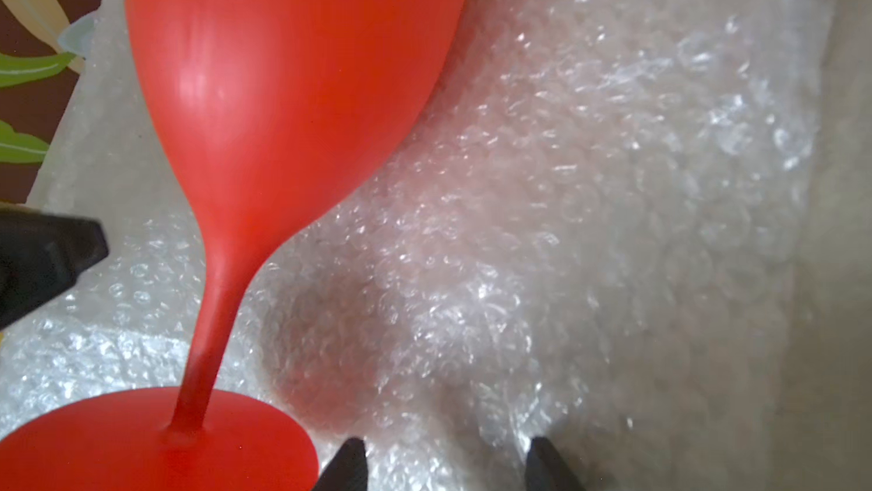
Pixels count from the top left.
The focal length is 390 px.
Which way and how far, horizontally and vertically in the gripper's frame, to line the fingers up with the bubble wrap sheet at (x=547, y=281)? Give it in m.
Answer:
0.026 to the right, 0.033 up
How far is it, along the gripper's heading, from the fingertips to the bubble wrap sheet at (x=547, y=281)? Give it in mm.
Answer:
24
